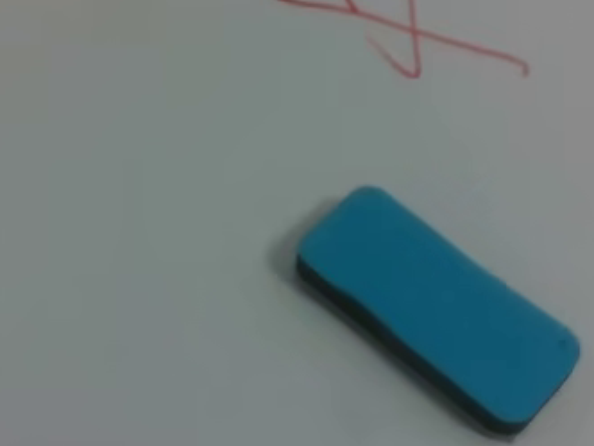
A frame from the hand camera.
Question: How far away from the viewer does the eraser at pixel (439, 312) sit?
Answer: Looks like 16.0 inches.

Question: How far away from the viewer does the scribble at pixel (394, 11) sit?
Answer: Looks like 19.1 inches.

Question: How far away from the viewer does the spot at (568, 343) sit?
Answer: Looks like 16.1 inches.

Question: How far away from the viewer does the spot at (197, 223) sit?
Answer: Looks like 17.0 inches.

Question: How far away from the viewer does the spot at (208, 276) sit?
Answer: Looks like 16.7 inches.

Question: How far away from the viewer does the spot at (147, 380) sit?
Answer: Looks like 15.8 inches.

